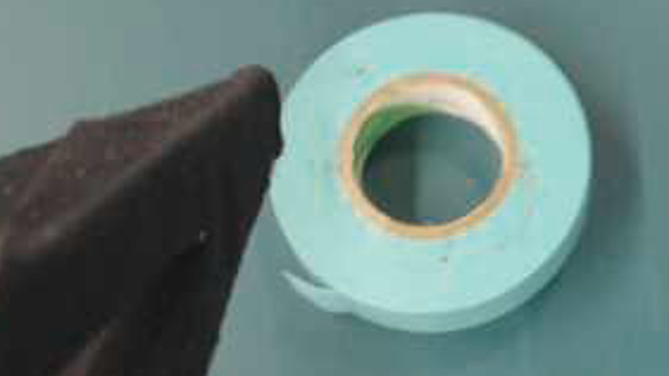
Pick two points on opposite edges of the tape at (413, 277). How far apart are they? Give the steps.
Physical size ≈ 5.4 cm
Edge pixels: (406, 328), (458, 18)
Size in the image = √((458 − 406)² + (328 − 18)²) = 314 px
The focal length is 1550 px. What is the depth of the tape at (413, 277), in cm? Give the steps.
Distance from the camera = focal length × physical size / size in the image = 1550 × 5.4 / 314 = 26.7 cm
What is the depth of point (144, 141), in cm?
12.4
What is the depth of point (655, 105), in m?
0.270
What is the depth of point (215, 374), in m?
0.253
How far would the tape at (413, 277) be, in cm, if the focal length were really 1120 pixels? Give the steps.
Distance from the camera = focal length × physical size / size in the image = 1120 × 5.4 / 314 = 19.3 cm
